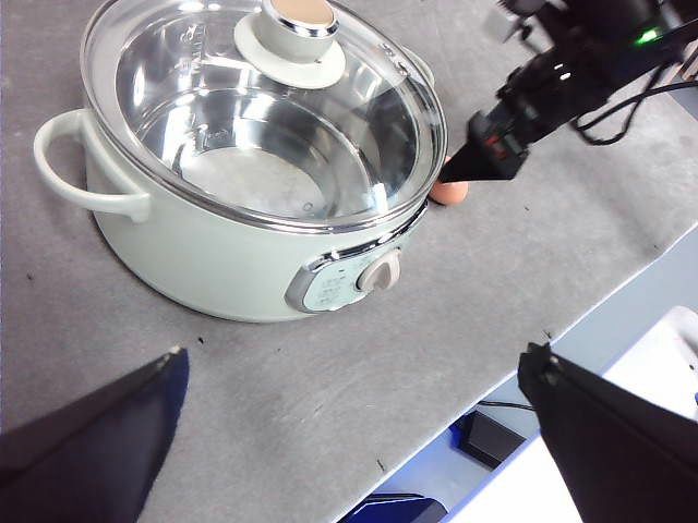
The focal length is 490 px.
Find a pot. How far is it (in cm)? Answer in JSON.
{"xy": [245, 185], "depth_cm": 43.5}
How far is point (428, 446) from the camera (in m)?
0.381
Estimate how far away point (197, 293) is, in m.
0.325
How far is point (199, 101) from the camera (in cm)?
39.7
